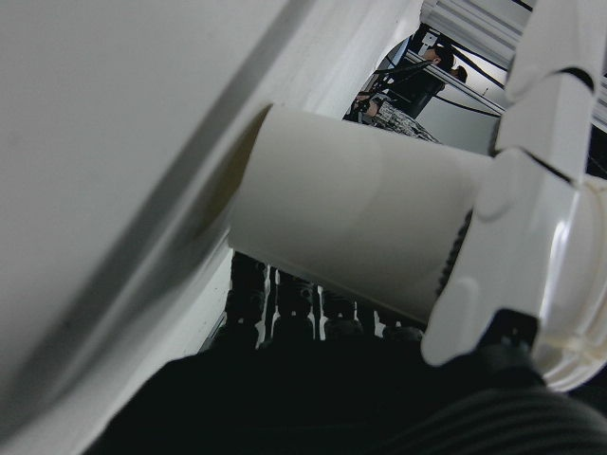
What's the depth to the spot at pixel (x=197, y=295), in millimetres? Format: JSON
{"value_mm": 198}

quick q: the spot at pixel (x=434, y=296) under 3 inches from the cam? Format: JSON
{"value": false}

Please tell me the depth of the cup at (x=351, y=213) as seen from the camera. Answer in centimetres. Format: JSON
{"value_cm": 11.3}

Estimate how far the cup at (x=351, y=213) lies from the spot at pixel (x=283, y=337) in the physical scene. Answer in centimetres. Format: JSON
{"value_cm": 3.8}

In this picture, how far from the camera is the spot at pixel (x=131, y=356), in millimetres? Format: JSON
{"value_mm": 145}

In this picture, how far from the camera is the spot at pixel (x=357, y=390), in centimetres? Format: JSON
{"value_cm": 9.1}

